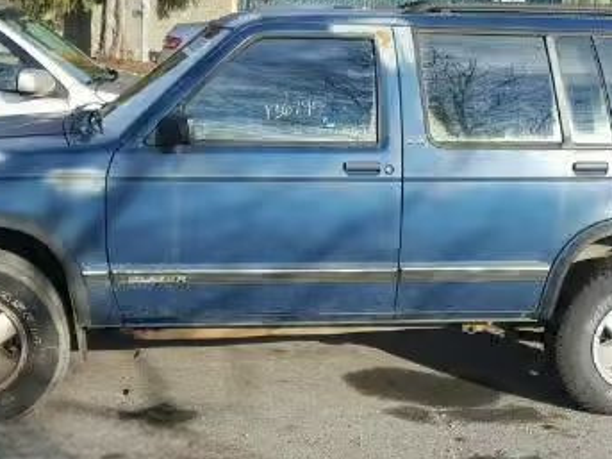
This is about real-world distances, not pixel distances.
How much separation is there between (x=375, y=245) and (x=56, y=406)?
1683mm

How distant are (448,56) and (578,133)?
69cm

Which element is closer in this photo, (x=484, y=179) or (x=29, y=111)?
(x=484, y=179)

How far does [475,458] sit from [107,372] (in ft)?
6.58

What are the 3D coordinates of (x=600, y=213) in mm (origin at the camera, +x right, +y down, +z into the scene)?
(1338, -73, 4949)

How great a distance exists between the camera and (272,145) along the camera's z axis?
4757 mm

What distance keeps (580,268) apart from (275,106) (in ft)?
5.40

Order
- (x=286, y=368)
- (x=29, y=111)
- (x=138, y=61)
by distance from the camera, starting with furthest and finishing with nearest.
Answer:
(x=138, y=61) → (x=29, y=111) → (x=286, y=368)

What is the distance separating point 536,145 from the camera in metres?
4.91

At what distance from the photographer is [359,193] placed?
477 cm

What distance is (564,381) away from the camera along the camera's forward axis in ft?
16.8

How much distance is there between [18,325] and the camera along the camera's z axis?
4.74m

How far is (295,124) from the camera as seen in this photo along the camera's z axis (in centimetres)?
481

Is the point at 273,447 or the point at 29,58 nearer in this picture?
the point at 273,447

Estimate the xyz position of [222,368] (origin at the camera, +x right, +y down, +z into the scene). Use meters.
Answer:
(-0.44, 0.73, 5.71)

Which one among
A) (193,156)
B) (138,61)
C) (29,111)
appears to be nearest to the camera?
(193,156)

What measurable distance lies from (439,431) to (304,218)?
1173mm

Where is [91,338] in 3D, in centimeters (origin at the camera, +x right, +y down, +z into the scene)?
(-120, 61, 609)

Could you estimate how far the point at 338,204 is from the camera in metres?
4.78

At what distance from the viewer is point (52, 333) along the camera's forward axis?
474 cm

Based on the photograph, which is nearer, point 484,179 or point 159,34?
point 484,179

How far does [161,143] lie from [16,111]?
10.1ft

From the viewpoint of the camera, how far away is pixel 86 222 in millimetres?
4658
